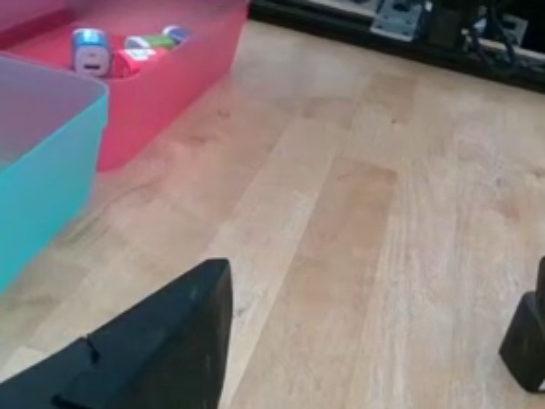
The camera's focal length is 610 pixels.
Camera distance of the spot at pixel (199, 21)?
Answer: The spot at pixel (199, 21) sits about 0.584m away.
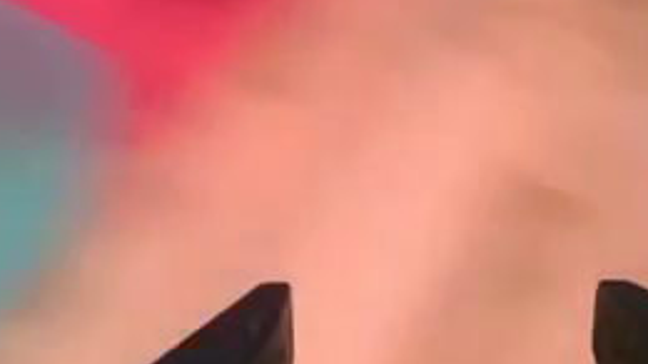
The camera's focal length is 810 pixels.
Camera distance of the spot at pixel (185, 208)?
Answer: The spot at pixel (185, 208) sits about 0.317m away.
